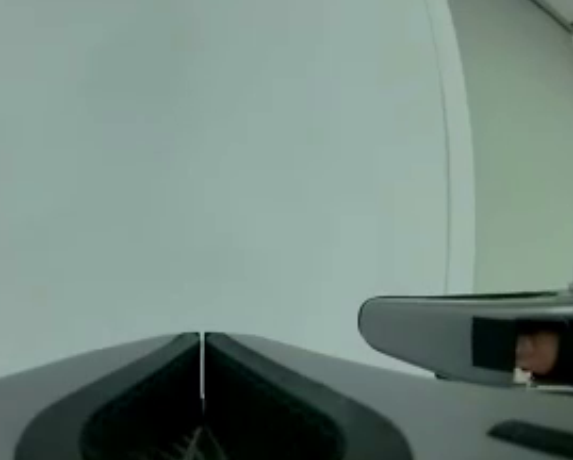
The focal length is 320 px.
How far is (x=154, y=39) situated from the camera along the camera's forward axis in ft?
1.57

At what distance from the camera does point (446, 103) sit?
0.75 m

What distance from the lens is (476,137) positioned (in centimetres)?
105.7

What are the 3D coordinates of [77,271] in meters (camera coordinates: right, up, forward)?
(-0.320, -0.076, 0.435)

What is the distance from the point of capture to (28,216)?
0.40m

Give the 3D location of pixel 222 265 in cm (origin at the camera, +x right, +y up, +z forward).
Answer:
(-10.4, -6.0, 52.7)

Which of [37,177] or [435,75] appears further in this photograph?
[435,75]

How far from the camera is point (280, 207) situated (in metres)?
0.57

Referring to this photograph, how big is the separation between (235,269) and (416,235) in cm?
39.3

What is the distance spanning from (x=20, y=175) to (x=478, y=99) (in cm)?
138.0

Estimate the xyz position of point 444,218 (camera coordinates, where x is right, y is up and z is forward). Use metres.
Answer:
(0.356, 0.020, 0.727)

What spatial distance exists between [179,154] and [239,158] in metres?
0.10

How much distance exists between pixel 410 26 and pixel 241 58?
48.4 centimetres

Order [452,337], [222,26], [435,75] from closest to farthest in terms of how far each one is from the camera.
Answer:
[452,337] → [222,26] → [435,75]

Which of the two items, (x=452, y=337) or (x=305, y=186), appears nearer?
(x=452, y=337)

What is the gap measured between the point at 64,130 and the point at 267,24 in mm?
446

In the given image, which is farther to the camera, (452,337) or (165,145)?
(165,145)

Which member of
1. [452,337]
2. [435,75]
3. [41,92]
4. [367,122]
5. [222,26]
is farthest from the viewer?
[435,75]

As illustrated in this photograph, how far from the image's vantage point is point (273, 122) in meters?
0.57

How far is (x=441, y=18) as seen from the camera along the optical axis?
30.86 inches

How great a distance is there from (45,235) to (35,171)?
10.8 centimetres

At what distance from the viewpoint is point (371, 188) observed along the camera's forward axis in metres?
0.65

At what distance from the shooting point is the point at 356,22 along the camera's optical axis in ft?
2.16
